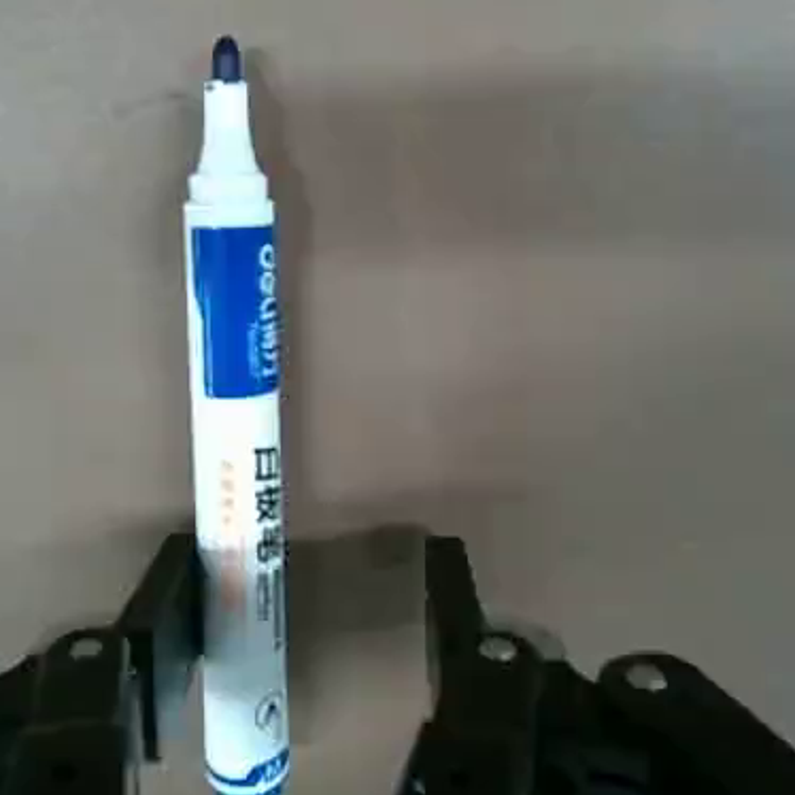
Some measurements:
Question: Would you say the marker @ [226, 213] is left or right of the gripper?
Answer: Left

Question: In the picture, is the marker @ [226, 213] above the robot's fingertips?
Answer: Yes

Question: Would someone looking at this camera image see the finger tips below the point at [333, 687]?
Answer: No

